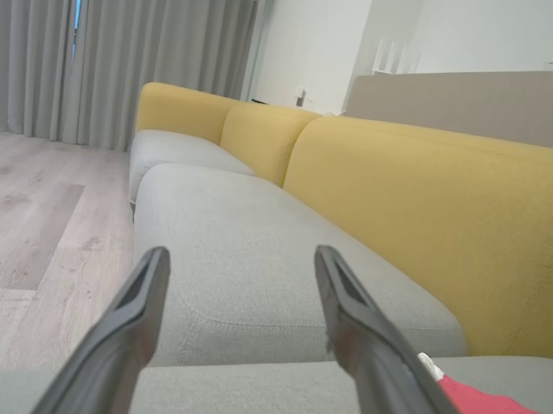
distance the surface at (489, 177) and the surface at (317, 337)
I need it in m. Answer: 0.502
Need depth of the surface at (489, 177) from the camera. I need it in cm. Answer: 78.2
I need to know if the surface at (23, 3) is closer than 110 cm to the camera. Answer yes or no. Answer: No
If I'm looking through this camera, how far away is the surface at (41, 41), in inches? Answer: 111.5
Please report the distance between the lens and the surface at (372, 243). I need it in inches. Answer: 40.8
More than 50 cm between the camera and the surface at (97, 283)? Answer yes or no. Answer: Yes
